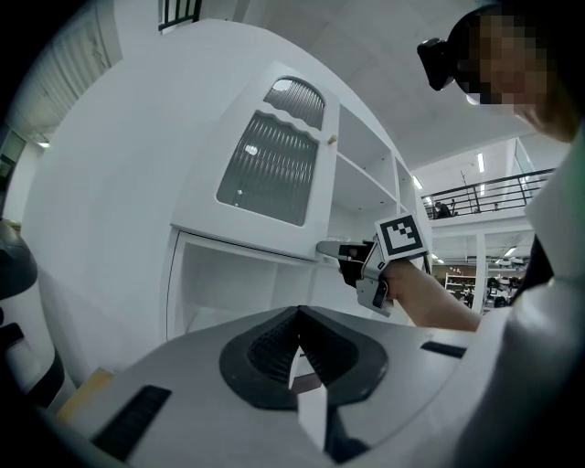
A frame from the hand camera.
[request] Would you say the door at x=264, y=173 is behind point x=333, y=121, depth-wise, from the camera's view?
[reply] no
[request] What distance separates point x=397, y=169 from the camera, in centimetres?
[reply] 66.2 centimetres
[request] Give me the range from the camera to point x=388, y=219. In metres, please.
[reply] 0.187 metres
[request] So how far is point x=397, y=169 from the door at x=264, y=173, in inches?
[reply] 32.6 inches
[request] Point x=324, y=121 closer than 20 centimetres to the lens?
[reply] no
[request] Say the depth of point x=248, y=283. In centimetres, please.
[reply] 45.9 centimetres
